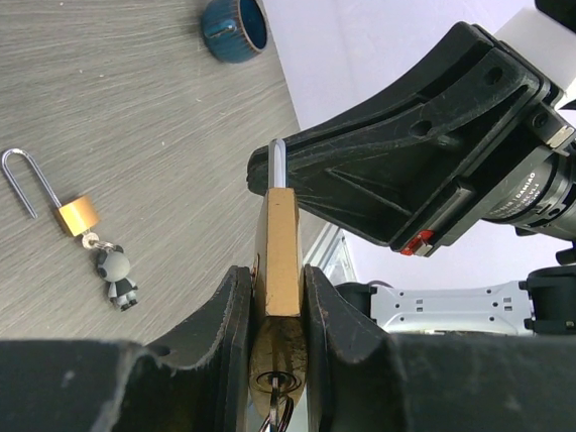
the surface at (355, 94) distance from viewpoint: 0.744 meters
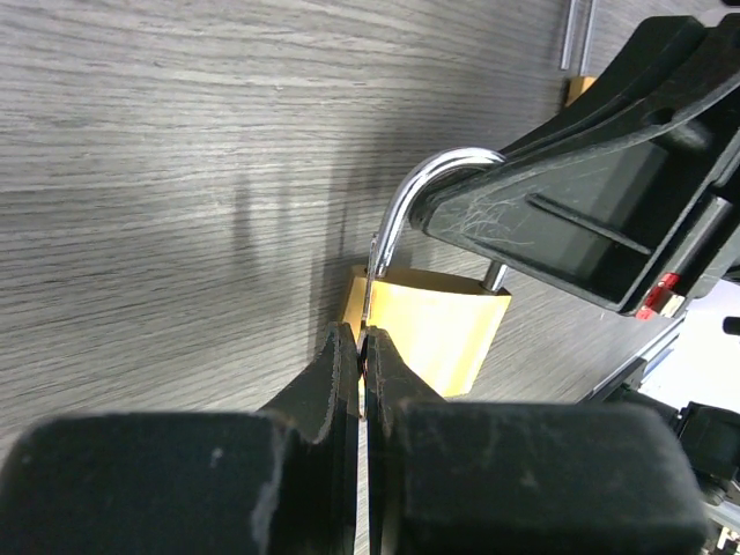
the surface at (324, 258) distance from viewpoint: 0.164 meters
